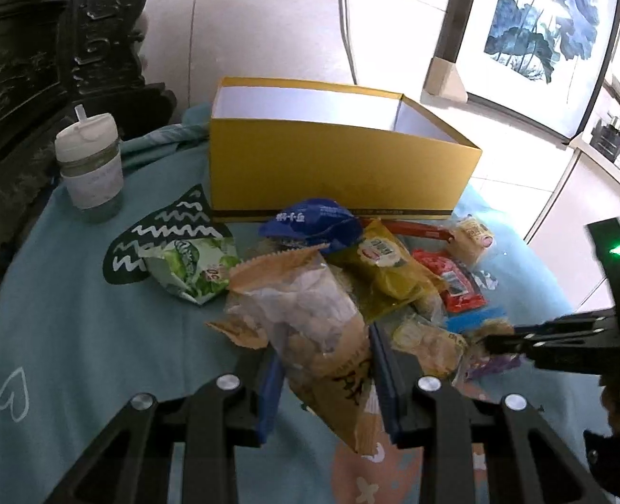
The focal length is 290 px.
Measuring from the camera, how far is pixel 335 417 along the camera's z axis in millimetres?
99

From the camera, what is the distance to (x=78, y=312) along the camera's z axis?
20.3cm

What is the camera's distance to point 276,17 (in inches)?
15.14

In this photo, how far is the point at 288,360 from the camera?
0.10 metres

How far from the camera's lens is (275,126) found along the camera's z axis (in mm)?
250

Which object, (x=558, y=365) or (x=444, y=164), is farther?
(x=444, y=164)

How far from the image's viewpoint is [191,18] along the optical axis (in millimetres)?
350

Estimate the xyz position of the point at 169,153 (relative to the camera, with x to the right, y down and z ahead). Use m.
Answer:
(-0.219, -0.151, 0.397)

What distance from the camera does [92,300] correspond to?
0.709 feet

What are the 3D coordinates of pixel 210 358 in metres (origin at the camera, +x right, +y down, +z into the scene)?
(-0.077, 0.081, 0.205)

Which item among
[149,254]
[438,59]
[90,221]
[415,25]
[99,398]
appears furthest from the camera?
[438,59]

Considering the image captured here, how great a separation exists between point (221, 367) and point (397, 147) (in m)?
0.27

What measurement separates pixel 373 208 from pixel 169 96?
0.36 meters

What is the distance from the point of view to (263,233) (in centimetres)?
23.9

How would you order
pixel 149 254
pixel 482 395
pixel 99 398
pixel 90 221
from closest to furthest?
pixel 99 398 < pixel 482 395 < pixel 149 254 < pixel 90 221

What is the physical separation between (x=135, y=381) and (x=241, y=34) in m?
0.52

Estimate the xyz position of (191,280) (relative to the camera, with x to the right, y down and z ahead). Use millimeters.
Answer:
(-101, 24, 234)

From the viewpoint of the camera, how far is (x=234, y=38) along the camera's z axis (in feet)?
1.31

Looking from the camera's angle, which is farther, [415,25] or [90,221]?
[415,25]

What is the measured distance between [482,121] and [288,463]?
797 millimetres

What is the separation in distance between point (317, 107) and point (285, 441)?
47.1cm

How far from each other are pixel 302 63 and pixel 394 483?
59.6 cm
